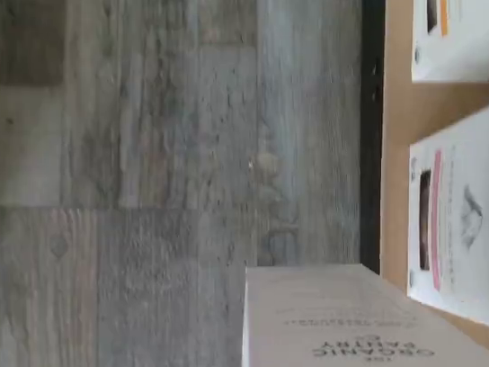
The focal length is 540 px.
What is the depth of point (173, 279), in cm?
48.5
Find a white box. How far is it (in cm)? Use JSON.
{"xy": [463, 183], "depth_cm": 32.3}
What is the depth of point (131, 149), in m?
0.487
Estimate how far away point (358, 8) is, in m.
0.503
